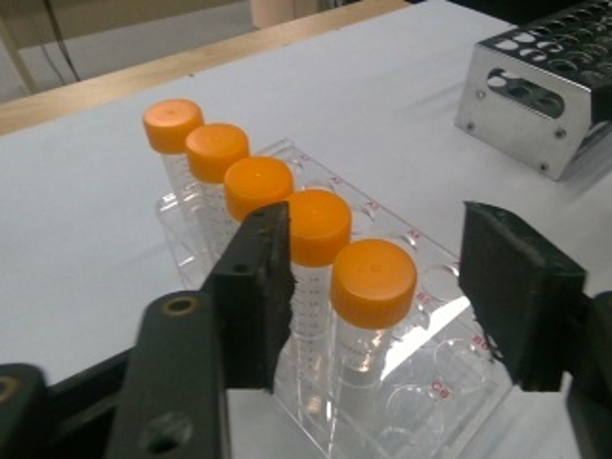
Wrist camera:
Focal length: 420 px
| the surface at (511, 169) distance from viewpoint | 32 cm |
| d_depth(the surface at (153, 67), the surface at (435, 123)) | 12 cm |
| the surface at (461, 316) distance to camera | 15 cm |
